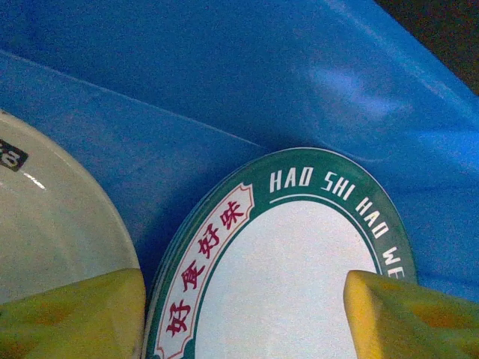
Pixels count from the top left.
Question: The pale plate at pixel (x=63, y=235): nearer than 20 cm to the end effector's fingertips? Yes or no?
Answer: Yes.

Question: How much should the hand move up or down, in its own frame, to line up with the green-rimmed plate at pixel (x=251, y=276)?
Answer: Down by 3.9 cm.

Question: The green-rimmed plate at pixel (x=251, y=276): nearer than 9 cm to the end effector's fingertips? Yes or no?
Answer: Yes.

